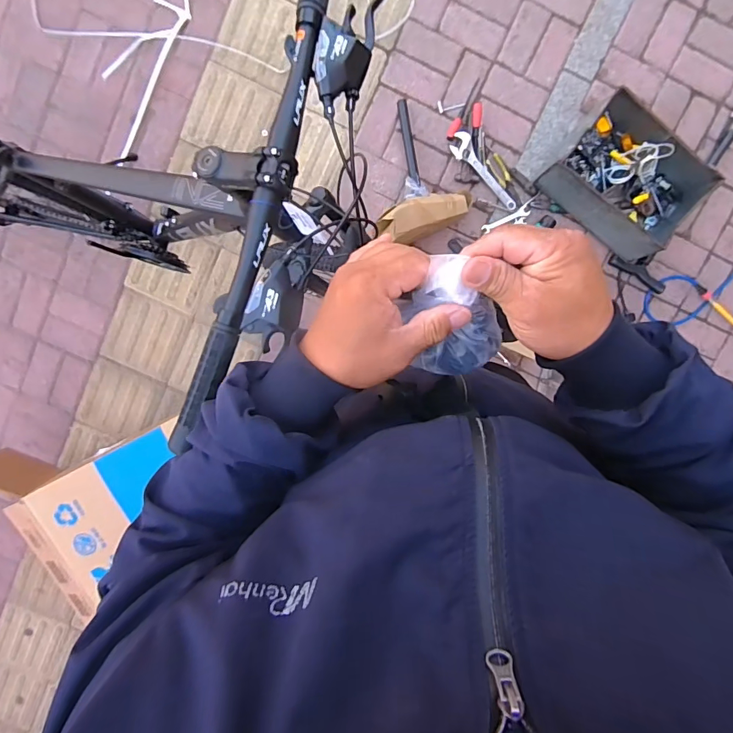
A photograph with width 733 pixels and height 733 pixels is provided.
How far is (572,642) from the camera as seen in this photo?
0.204 meters

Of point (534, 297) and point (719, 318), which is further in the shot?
point (719, 318)

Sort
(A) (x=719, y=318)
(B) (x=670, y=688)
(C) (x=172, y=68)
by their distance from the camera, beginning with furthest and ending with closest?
(A) (x=719, y=318)
(C) (x=172, y=68)
(B) (x=670, y=688)

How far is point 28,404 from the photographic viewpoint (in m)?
1.449

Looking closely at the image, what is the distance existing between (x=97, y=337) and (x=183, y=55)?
89.3cm

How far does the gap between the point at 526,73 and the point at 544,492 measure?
1457 millimetres

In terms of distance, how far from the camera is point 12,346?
55.69 inches

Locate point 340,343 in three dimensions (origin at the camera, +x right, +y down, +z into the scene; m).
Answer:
(-0.019, -0.016, 0.309)

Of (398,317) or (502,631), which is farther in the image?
(398,317)

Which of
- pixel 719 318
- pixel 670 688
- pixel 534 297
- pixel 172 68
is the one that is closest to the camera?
pixel 670 688

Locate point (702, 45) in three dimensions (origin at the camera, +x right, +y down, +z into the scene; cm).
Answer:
(98.5, -94.1, 125.9)

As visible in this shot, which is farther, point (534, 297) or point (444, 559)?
point (534, 297)

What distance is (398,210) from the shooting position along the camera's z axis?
3.898ft

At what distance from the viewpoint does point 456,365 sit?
35.7 cm

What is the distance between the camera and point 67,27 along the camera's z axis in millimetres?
1223

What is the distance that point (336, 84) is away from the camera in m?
0.447

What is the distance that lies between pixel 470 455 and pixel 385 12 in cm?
142.6

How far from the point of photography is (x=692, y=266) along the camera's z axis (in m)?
1.369

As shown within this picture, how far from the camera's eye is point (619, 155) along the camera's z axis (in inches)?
50.04

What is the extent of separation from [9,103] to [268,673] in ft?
5.587

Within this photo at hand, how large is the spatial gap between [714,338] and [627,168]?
0.651 meters

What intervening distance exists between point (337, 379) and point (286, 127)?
11.60 inches

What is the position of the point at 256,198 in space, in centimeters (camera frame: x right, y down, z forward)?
(-11.4, -17.6, 44.8)
